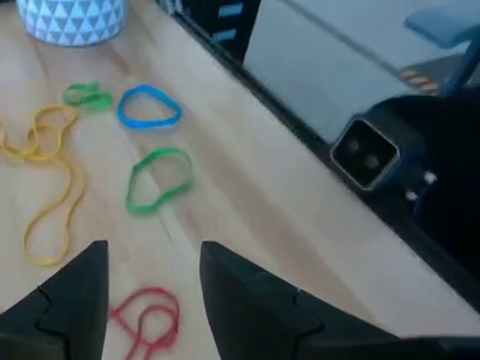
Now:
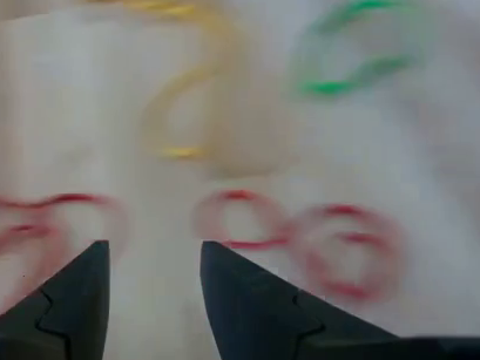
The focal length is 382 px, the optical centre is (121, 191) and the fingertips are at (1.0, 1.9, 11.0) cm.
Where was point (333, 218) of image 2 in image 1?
[144, 296]
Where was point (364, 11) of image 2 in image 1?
[160, 155]
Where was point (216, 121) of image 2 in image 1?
[69, 237]
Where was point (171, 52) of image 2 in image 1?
[37, 187]
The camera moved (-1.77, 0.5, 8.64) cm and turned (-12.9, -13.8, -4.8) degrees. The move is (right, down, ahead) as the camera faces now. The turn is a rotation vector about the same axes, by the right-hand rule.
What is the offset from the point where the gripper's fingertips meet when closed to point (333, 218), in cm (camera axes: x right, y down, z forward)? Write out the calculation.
Match in image 1: (144, 296)
Lens distortion: small
Without the rotation = (144, 296) rotated by (12.9, 13.8, 4.8) degrees = (232, 215)
Disparity in x = 232 - 333 = -101 px
Pixels from centre = 232 - 121 = 111 px
Depth = (focal length * move right - pixels from centre * move ahead) / disparity = (382 * (-1.77) - 111 * 8.64) / (-101) = (-676.14 - 959.04) / (-101) = -1635.18 / (-101) = 16.2 cm
Right of the camera = (x - centre x) * depth / focal length = (333 - 121) * 16.2 / 382 = 9.0 cm
Down from the camera = (y - centre y) * depth / focal length = (218 - 191) * 16.2 / 382 = 1.1 cm
From the fingertips = (right, down, depth) - fingertips = (9.0, 1.1, 16.2) - (1.0, 1.9, 11.0) = (8.0, -0.8, 5.2) cm
Between the fingers? no
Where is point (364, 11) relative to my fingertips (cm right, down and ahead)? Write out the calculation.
Match in image 1: (160, 155)
Lens distortion: small
Without the rotation = (160, 155) rotated by (12.9, 13.8, 4.8) degrees = (269, 68)
Disparity in x = 269 - 364 = -95 px
Pixels from centre = 269 - 121 = 148 px
Depth = (focal length * move right - pixels from centre * move ahead) / disparity = (382 * (-1.77) - 148 * 8.64) / (-95) = (-676.14 - 1278.72) / (-95) = -1954.86 / (-95) = 20.6 cm
Right of the camera ~ 13.3 cm
Down from the camera ~ -9.9 cm
From the fingertips = (right, down, depth) - fingertips = (13.3, -9.9, 20.6) - (1.0, 1.9, 11.0) = (12.3, -11.8, 9.6) cm
Between the fingers? no
